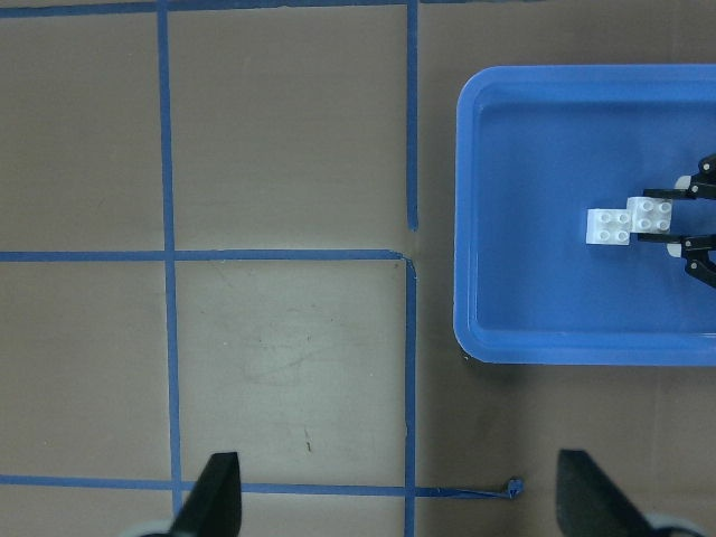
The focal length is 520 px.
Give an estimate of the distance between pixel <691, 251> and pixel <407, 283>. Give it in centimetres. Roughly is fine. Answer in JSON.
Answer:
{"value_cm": 25}
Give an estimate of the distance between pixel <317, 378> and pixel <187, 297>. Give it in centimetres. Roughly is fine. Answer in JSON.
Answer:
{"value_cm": 15}
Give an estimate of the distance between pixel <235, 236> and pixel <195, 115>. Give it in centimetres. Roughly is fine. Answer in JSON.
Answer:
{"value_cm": 12}
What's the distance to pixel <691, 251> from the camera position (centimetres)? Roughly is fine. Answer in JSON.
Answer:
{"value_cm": 45}
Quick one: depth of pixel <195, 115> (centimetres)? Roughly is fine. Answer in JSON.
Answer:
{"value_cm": 51}
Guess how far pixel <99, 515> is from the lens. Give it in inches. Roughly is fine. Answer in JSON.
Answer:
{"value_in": 22}
